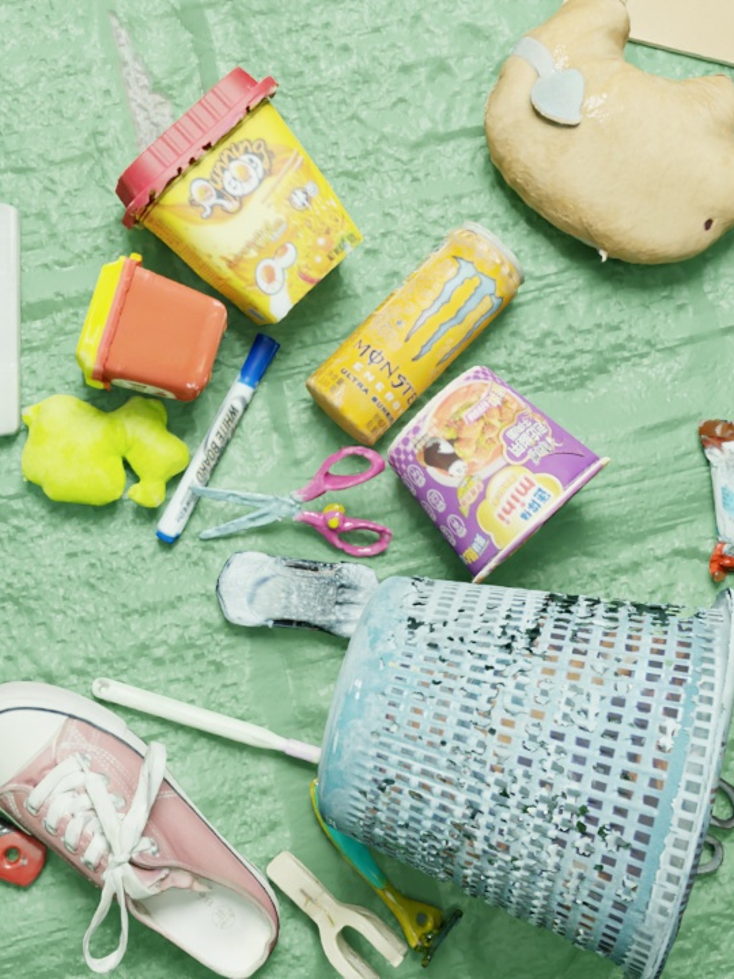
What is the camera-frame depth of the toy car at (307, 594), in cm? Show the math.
Edge pixels: (216, 584), (368, 602)
True size parallel to the image plane ≈ 9.7 cm
Size in pixels = √((368 - 216)² + (602 - 584)²) = 153 px
Focal length ≈ 1250 px
Depth = focal length · true size / size in pixels = 1250 · 9.7 / 153 = 79.2 cm
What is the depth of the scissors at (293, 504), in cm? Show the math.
Edge pixels: (194, 488), (378, 474)
True size parallel to the image plane ≈ 11.5 cm
Size in pixels = √((378 - 194)² + (488 - 474)²) = 185 px
Depth = focal length · true size / size in pixels = 1250 · 11.5 / 185 = 77.7 cm
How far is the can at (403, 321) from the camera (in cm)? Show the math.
Edge pixels: (503, 242), (333, 420)
True size parallel to the image plane ≈ 15.4 cm
Size in pixels = √((503 - 333)² + (420 - 242)²) = 246 px
Depth = focal length · true size / size in pixels = 1250 · 15.4 / 246 = 78.3 cm
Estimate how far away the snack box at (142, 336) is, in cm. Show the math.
Edge pixels: (136, 253), (93, 387)
True size parallel to the image plane ≈ 8.6 cm
Size in pixels = √((136 - 93)² + (387 - 253)²) = 141 px
Depth = focal length · true size / size in pixels = 1250 · 8.6 / 141 = 76.2 cm
